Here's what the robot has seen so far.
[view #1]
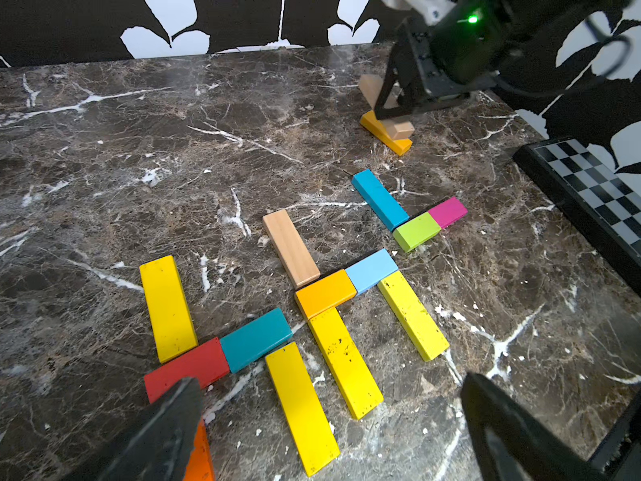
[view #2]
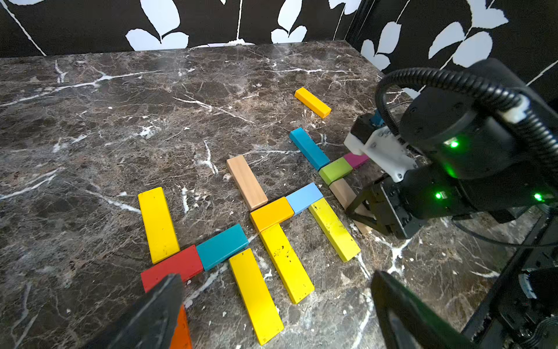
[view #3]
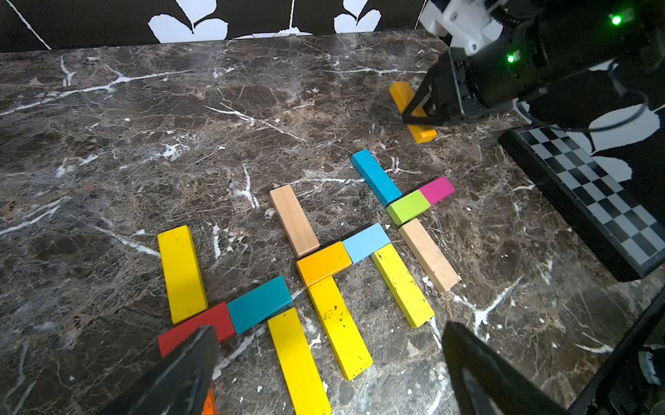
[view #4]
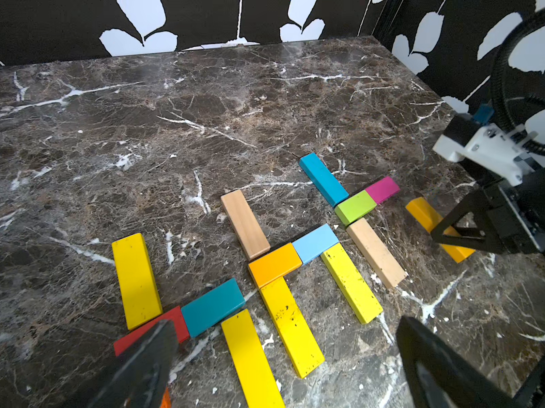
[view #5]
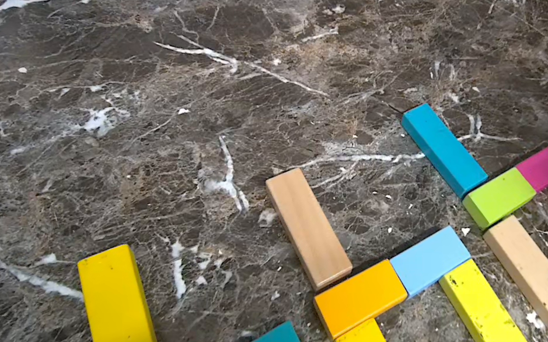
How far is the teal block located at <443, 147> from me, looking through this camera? About 32.6 cm
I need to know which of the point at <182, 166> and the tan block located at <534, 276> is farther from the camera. The point at <182, 166>
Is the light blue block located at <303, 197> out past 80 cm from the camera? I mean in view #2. No
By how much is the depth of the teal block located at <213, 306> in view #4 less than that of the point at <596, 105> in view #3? 24.0 cm
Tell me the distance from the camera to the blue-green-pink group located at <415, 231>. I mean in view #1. About 34.2 cm
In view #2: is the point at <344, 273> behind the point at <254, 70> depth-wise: No
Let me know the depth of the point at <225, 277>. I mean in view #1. About 28.7 cm
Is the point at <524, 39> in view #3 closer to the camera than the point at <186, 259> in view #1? Yes
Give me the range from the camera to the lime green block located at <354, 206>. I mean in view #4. About 33.4 cm
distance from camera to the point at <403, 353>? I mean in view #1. About 28.0 cm
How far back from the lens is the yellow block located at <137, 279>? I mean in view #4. About 24.8 cm
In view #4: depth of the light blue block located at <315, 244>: About 29.8 cm
